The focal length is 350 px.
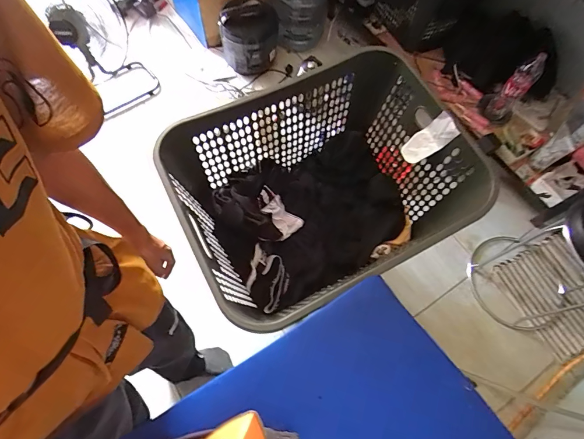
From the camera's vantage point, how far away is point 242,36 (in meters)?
1.569

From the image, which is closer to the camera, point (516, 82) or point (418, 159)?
point (418, 159)

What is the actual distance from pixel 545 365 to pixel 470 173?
3.273ft

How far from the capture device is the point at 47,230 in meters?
0.271

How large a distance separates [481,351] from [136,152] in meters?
1.695

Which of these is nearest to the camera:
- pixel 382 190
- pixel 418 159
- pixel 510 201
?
pixel 418 159

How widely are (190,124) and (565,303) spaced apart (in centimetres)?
147.1

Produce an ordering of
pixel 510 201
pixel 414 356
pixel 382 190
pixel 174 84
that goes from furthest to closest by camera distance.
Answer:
pixel 174 84 > pixel 510 201 > pixel 382 190 > pixel 414 356

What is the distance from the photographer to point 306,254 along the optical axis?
87.5 cm

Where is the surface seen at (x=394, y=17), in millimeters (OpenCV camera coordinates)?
(480, -948, 1647)

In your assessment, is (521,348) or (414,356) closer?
(414,356)

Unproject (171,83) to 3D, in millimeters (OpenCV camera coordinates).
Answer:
(-594, -668, 1723)

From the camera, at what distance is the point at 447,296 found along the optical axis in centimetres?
135.3

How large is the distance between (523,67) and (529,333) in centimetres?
98.4

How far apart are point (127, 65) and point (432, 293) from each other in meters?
1.752

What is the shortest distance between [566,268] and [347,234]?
1.053 m

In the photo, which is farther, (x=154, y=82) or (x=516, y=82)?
(x=154, y=82)

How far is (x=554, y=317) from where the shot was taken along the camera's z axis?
1.319 m

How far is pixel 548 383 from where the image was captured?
1.230m

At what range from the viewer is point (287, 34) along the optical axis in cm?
179.3

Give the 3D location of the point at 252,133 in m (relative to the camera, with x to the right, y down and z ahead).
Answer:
(-0.089, -0.195, 0.798)

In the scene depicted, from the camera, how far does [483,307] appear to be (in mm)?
1353

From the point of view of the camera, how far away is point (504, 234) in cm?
144.1
